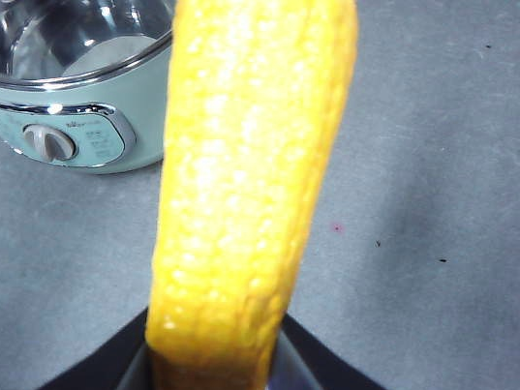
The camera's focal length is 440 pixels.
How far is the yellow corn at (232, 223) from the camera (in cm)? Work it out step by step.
Real size ≈ 3.3 cm
Opposite edges: (159, 217), (309, 231)
Apparent size = √((309 - 159)² + (231 - 217)²) = 151 px
Depth = focal length · real size / apparent size = 440 · 3.3 / 151 = 9.6 cm
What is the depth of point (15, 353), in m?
0.370
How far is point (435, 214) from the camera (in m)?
0.385
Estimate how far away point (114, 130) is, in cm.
34.2
